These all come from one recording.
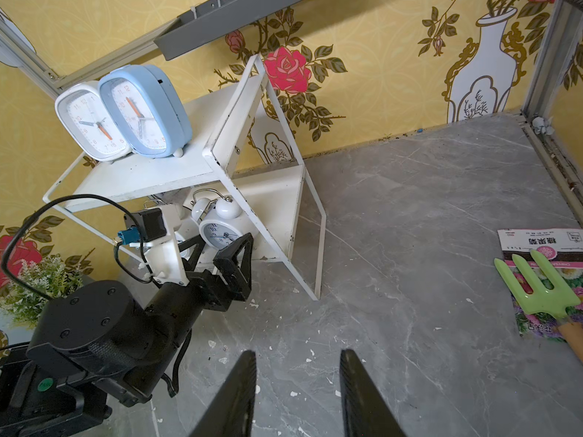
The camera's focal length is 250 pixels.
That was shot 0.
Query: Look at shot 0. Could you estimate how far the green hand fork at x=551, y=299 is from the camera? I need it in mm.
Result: 367
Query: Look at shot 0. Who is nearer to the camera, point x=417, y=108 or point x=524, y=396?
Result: point x=524, y=396
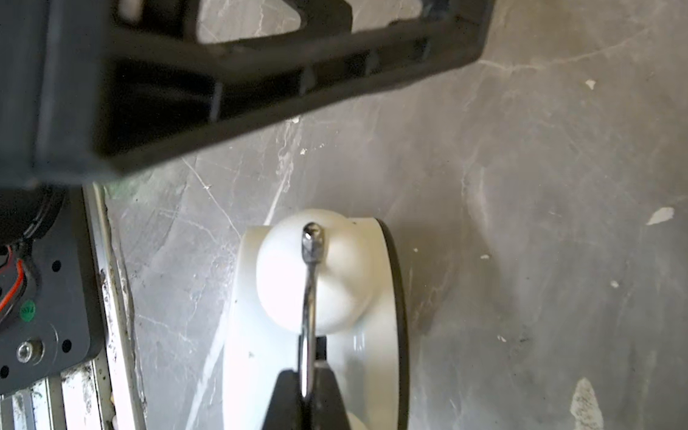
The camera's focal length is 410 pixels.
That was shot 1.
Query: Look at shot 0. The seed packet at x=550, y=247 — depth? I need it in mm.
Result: 411
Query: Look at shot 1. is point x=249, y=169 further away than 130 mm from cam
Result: yes
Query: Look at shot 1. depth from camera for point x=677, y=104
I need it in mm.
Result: 193
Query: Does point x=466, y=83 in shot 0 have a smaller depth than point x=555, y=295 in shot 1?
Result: no
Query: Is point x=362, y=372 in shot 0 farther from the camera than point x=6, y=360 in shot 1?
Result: no
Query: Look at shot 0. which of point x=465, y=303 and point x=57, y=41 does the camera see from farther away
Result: point x=57, y=41
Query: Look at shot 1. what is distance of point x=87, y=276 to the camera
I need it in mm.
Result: 216
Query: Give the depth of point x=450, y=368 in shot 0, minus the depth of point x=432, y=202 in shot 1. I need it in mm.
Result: 164
